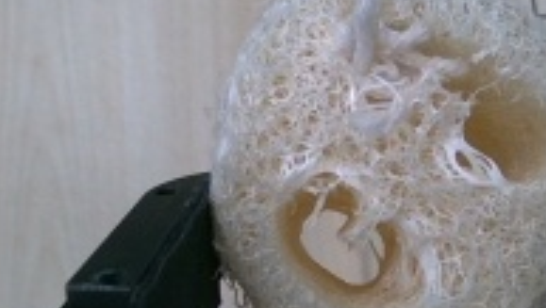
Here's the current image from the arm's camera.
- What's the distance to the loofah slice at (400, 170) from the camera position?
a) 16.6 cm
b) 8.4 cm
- b
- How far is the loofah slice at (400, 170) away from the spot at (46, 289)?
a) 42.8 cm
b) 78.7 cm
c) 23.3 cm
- c
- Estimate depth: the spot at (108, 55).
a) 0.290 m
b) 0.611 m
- a
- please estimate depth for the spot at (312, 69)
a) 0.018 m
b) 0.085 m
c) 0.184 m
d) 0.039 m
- b
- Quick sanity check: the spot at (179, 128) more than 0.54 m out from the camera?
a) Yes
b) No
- b
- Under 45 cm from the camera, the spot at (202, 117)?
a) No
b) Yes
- b
